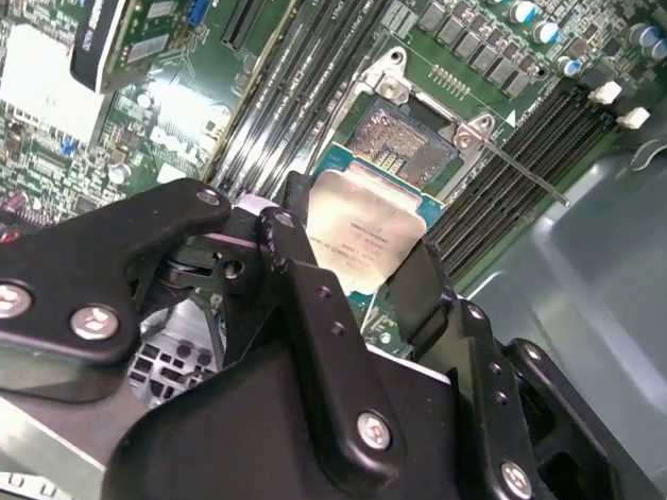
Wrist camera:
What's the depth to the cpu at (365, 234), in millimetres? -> 146 millimetres.
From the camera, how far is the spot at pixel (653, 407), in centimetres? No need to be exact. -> 14 centimetres.
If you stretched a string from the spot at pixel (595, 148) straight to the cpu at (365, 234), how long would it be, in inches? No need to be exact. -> 6 inches.
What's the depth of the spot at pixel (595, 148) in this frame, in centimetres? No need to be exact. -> 22 centimetres.
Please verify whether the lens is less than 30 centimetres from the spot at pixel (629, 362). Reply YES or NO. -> YES.
